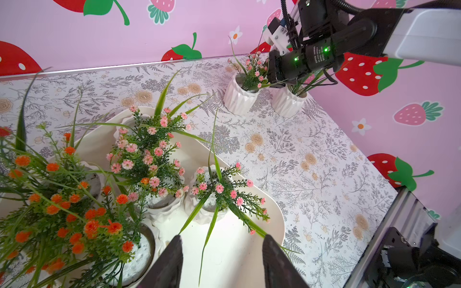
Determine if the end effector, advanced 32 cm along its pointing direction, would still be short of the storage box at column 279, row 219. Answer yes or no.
No.
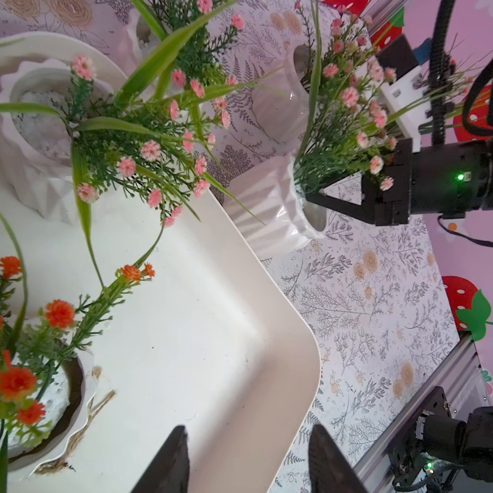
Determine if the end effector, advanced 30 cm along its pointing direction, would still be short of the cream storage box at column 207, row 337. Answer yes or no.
No.
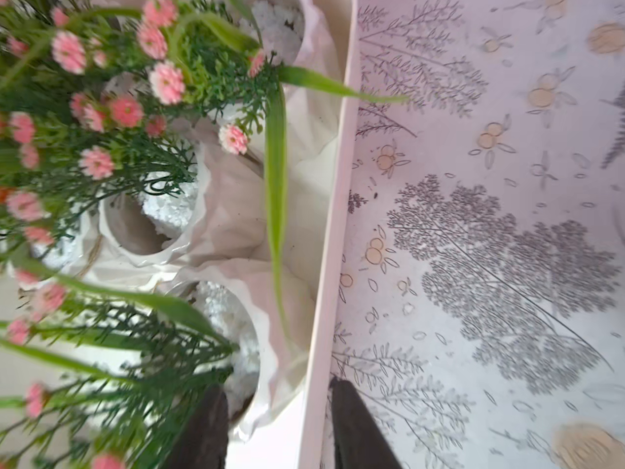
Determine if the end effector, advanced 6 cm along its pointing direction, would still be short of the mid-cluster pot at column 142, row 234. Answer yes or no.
Yes.
